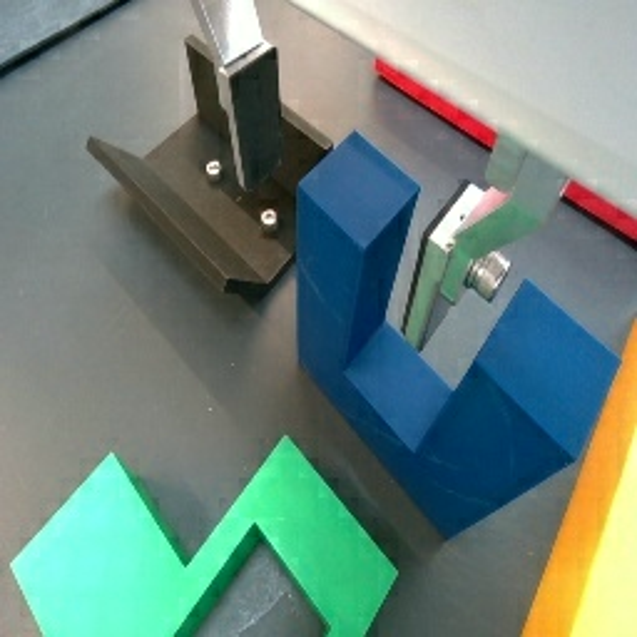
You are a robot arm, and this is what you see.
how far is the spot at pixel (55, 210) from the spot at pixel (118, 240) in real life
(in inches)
1.9

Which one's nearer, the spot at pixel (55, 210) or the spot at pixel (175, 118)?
spot at pixel (55, 210)

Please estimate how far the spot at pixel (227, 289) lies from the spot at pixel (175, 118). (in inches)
6.1

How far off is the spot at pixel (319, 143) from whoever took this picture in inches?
8.5

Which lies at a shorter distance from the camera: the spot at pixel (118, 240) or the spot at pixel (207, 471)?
spot at pixel (207, 471)

